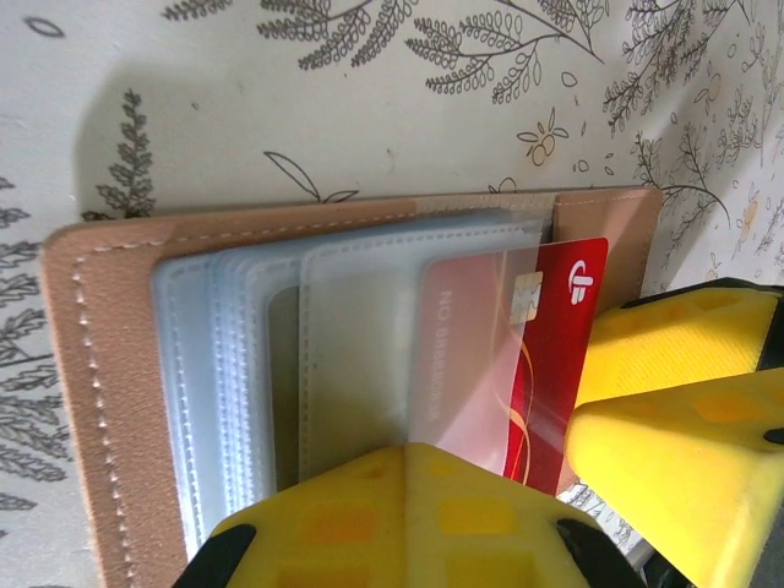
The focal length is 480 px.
Along where the gripper points, the separation between its tips and the red credit card @ (507, 315) is 2 centimetres.
For the jaws to point directly at the red credit card @ (507, 315), the camera frame direction is up.
The distance from the fingertips to the tan cover @ (99, 263) is 6 centimetres.
